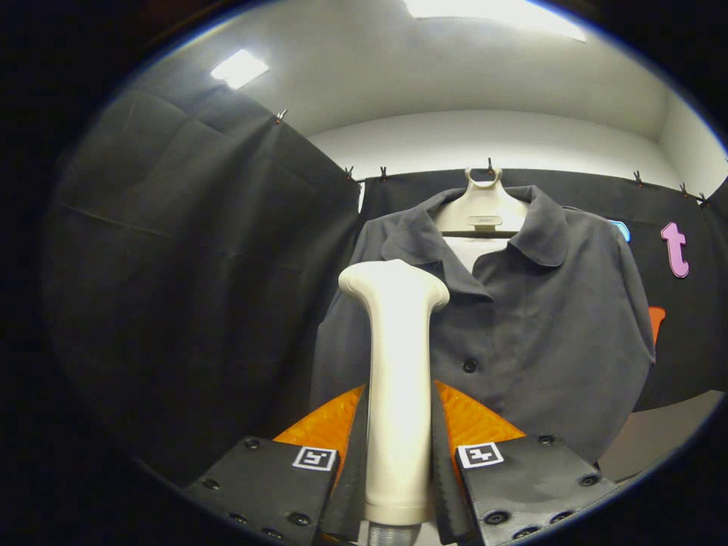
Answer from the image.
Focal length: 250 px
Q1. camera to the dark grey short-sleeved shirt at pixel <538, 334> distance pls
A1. 23.8 centimetres

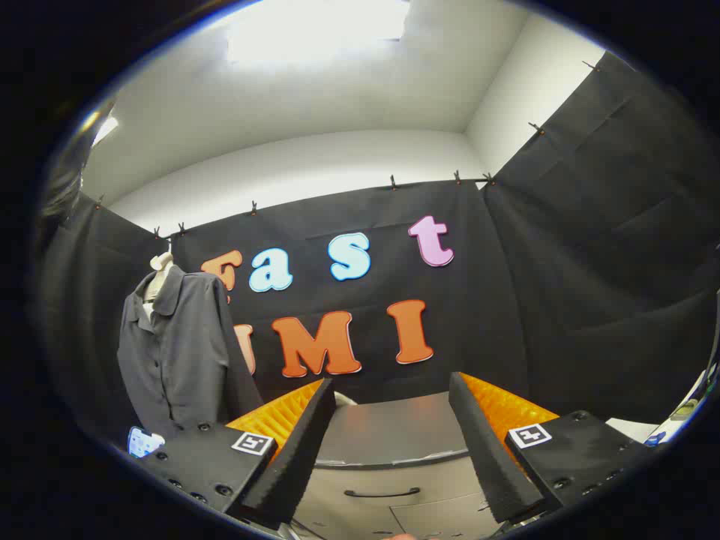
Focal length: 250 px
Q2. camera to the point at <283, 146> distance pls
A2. 204.7 centimetres

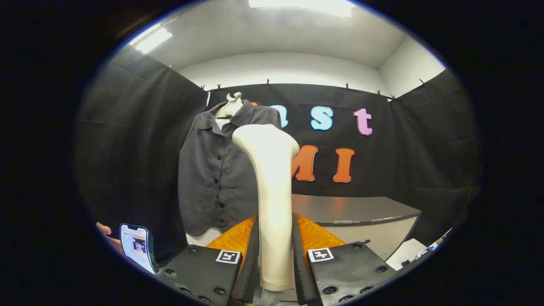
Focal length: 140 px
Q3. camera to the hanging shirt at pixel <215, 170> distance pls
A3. 51.3 centimetres

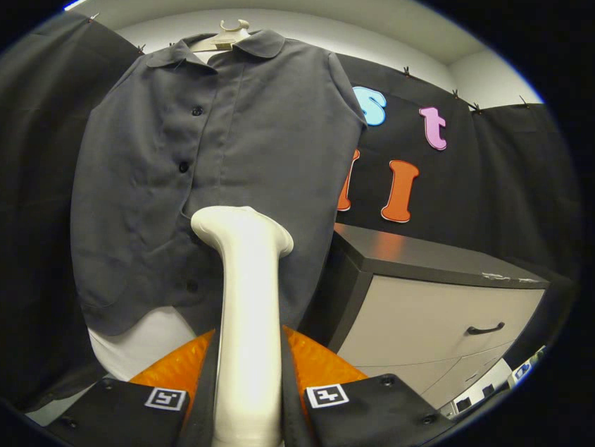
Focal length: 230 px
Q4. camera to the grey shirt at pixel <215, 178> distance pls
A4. 30.1 centimetres

